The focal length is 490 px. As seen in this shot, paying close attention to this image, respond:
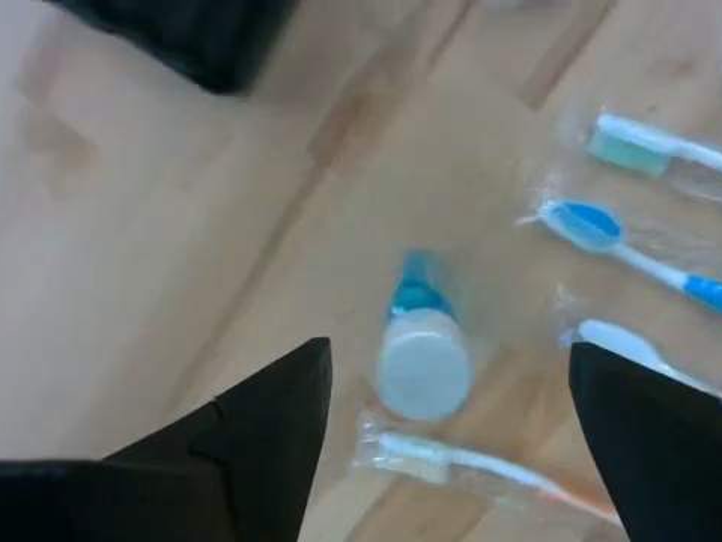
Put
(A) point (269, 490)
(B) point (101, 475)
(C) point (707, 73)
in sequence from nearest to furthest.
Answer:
(B) point (101, 475) < (A) point (269, 490) < (C) point (707, 73)

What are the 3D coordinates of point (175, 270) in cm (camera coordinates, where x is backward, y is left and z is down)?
(-17.9, 6.5, 0.0)

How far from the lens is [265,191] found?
0.567 ft

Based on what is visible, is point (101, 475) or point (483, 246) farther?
point (483, 246)

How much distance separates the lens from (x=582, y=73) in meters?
0.159

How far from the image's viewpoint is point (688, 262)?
0.537 ft

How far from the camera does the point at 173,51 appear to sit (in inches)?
6.62

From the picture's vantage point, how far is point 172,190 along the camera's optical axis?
0.574ft

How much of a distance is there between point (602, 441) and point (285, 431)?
0.191 ft

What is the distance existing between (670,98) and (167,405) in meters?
0.210

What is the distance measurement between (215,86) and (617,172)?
141 millimetres

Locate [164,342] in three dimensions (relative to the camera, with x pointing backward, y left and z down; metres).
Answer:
(-0.183, 0.070, 0.026)

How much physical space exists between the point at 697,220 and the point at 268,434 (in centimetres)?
16.5

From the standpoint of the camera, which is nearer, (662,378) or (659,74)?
(662,378)

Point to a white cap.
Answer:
(423, 357)

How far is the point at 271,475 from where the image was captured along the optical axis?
0.074m

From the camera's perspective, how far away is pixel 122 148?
17.4cm

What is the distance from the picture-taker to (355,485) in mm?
185
